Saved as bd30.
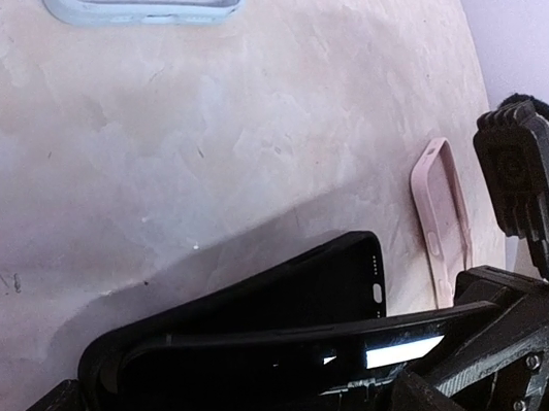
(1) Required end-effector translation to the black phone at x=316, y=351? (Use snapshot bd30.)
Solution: 2.4 centimetres to the right, then 0.5 centimetres up, then 1.4 centimetres forward
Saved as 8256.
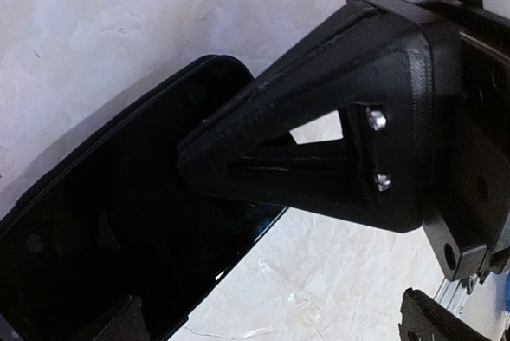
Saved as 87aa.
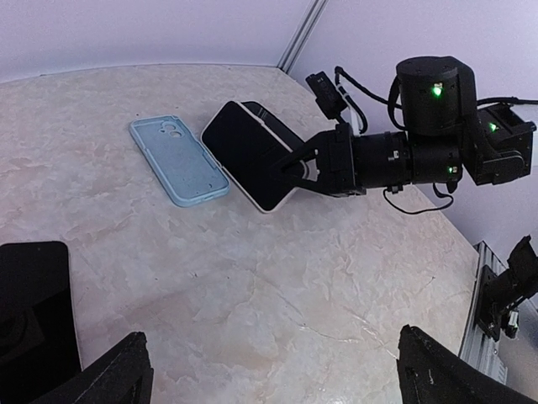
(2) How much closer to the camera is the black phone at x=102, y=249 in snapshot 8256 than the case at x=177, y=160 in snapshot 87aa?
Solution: 25.1 centimetres
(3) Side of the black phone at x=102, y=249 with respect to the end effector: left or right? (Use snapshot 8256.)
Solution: Left
